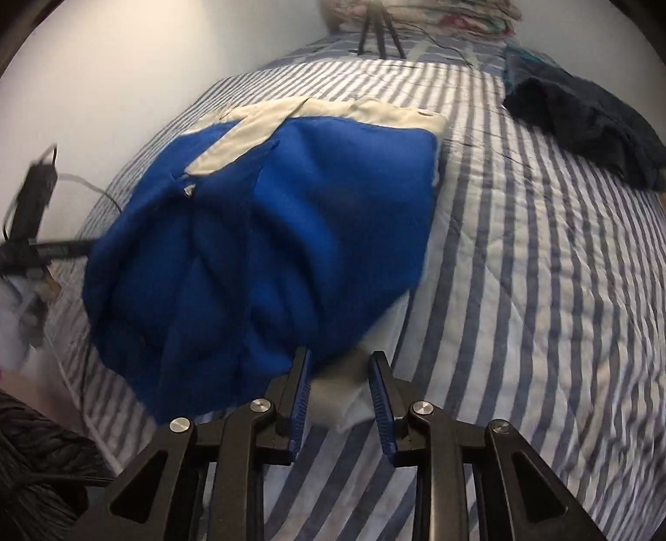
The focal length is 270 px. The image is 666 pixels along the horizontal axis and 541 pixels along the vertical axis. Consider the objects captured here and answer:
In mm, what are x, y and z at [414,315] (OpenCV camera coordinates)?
(55, 30, 173)

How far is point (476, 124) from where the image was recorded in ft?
0.909

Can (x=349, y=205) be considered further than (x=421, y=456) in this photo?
Yes

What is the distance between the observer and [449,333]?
16.2 centimetres

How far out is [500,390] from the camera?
136 millimetres

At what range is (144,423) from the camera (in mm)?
158

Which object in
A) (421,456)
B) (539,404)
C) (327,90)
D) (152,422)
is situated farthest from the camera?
(327,90)

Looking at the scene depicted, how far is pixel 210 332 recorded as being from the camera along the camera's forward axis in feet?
0.445

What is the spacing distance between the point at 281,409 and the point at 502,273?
7.19 inches

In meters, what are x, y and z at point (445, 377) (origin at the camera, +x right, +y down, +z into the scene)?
(0.071, 0.067, 0.148)

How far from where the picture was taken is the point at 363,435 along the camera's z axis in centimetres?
14.0

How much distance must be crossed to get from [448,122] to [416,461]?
1.161 ft

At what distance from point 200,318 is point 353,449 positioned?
12.0 centimetres

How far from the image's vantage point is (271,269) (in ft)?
0.483

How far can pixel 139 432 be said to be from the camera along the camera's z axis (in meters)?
0.154

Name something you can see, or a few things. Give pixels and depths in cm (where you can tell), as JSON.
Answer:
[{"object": "tripod", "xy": [376, 34]}, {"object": "blue-and-white striped quilt", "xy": [549, 289], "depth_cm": 16.0}, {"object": "dark navy garment", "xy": [593, 116]}]

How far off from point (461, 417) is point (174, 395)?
178 mm
